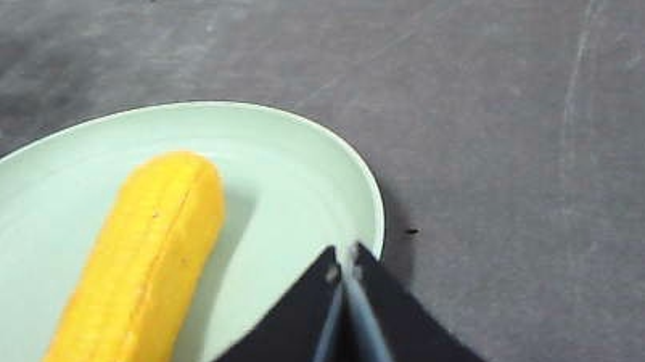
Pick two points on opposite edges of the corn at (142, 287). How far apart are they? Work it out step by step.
Real size: about 4.1 cm
Edges: (86, 265), (189, 306)
Apparent size = sqrt((189 - 86)^2 + (306 - 265)^2) = 111 px
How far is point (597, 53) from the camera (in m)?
0.419
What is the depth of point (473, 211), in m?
0.319
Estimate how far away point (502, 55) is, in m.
0.431
